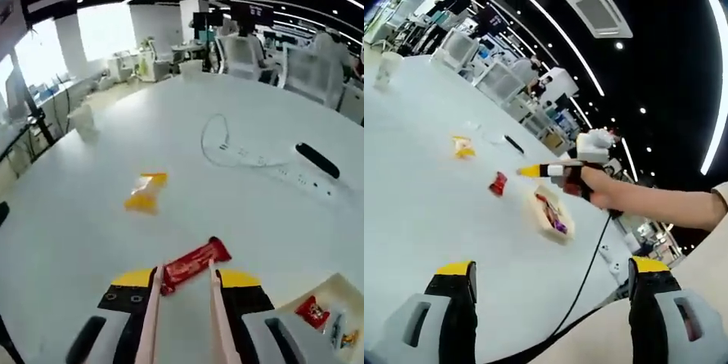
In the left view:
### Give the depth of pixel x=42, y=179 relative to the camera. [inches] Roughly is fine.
14 inches

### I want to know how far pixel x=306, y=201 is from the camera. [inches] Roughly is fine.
9 inches

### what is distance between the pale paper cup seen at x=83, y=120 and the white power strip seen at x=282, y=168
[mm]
506 millimeters

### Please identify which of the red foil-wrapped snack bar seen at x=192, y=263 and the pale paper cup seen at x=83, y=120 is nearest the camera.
The red foil-wrapped snack bar

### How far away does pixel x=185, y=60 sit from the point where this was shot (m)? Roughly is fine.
3.15 meters

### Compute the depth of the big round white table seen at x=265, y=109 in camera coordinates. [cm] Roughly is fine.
46 centimeters

